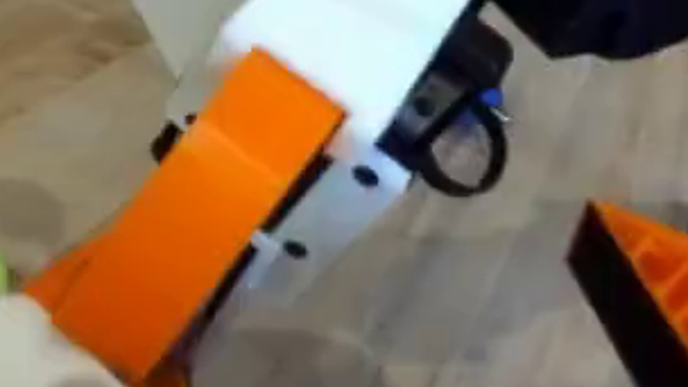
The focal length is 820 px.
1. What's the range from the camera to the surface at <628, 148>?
66.0 centimeters.
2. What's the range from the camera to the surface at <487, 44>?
20.3 centimeters.
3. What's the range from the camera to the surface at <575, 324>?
46.8 centimeters.
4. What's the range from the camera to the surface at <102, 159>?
45.4 centimeters.
